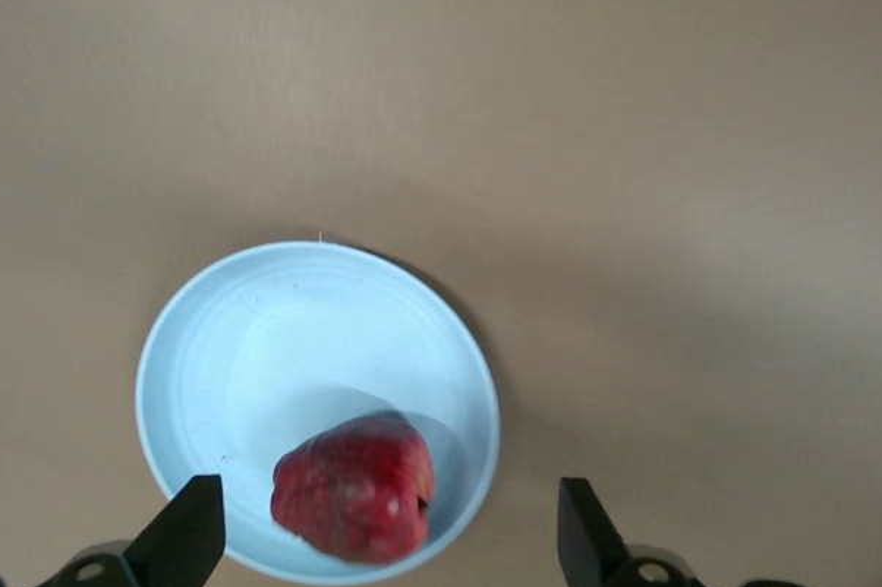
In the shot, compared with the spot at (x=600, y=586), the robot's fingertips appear higher.
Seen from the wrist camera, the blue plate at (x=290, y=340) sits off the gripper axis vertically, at 1.0 inches up.
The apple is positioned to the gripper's left.
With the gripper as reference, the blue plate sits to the left.
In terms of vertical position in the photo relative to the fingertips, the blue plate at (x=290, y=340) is further up.
